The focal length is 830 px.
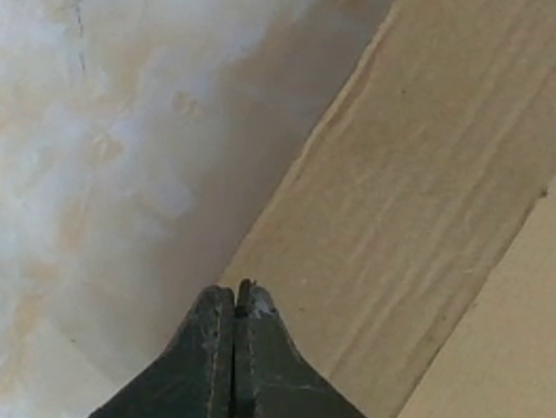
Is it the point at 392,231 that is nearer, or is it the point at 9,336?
the point at 392,231

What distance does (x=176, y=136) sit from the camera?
10.58 inches

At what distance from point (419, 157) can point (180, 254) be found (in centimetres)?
11.3

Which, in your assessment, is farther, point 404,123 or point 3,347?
point 3,347

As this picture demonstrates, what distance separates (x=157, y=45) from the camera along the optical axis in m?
0.27

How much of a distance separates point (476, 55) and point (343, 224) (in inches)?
1.84

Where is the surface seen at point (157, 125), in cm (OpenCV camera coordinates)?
(-4.0, -2.7, 26.8)

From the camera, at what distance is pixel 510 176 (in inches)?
7.06

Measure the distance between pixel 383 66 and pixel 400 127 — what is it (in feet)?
0.05

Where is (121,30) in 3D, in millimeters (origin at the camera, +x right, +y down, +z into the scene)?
(-51, -58, 264)

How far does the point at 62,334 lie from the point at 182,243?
0.05m

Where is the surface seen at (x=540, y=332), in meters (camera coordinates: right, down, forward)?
(0.088, 0.042, 0.285)

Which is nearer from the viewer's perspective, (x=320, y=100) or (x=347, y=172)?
(x=347, y=172)

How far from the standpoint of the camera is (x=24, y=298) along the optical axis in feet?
0.88

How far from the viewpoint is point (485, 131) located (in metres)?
0.18

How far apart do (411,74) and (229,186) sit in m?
0.10

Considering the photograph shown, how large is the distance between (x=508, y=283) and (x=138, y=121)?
0.14m

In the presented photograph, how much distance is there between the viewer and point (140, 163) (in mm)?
268

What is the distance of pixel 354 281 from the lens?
182 mm

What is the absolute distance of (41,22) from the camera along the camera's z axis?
26.1 cm

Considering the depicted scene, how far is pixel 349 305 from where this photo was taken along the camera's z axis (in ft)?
0.60
